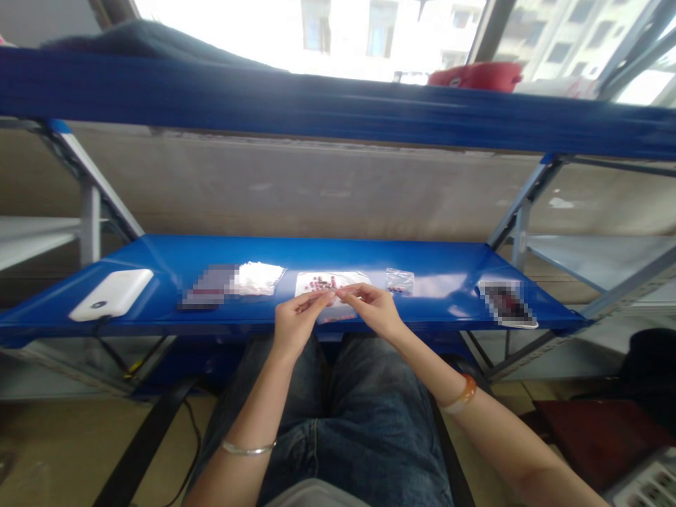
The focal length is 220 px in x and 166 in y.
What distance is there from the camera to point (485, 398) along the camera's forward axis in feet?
0.813

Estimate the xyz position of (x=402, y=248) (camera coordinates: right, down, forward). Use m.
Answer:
(0.219, -0.022, 0.742)

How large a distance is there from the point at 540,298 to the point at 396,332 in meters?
0.474

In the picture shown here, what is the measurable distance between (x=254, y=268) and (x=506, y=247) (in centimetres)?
79.8

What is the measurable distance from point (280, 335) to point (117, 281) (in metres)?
0.408

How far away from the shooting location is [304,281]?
52.6 centimetres

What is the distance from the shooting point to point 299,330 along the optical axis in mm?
296

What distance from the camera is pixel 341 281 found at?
52.8cm

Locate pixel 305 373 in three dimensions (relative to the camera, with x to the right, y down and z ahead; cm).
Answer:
(-6.6, 32.8, 46.2)

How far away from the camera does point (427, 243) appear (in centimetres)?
76.3

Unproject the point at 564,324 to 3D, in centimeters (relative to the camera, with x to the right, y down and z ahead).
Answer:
(49.3, 20.6, 44.9)

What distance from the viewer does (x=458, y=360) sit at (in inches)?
15.76

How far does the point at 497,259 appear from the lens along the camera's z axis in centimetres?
76.4

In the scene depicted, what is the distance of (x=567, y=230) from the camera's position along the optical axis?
0.941 metres

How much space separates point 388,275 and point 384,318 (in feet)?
0.881

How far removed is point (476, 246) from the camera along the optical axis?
29.49 inches
